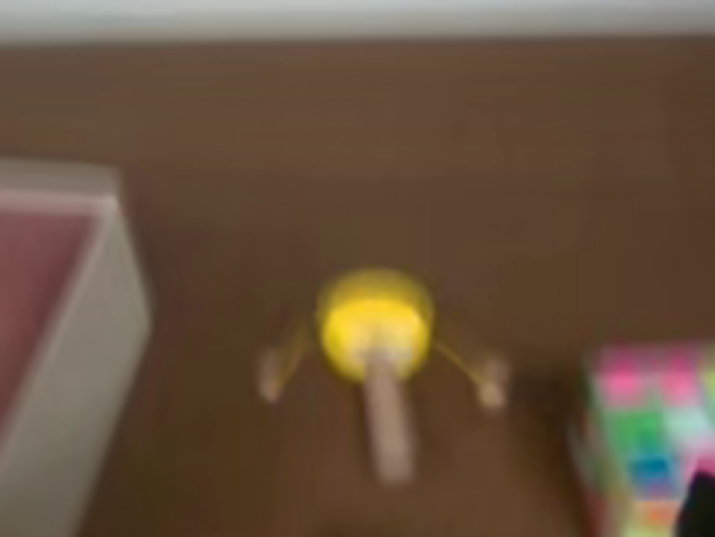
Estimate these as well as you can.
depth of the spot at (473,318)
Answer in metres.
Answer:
Somewhere near 0.488 m.
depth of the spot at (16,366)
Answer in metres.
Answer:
Somewhere near 0.472 m.
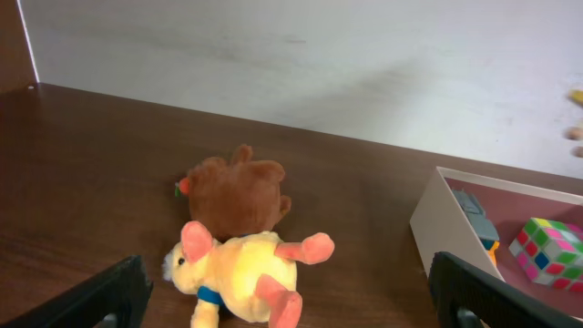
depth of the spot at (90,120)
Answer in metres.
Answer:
Somewhere near 0.510 m.
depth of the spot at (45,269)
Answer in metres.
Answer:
Somewhere near 0.262 m.
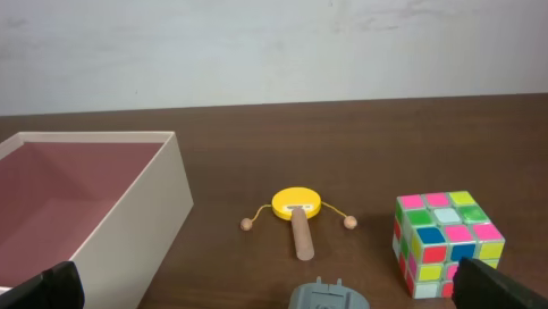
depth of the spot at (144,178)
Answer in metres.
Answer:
Somewhere near 0.296 m.
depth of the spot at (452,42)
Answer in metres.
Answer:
Somewhere near 0.548 m.
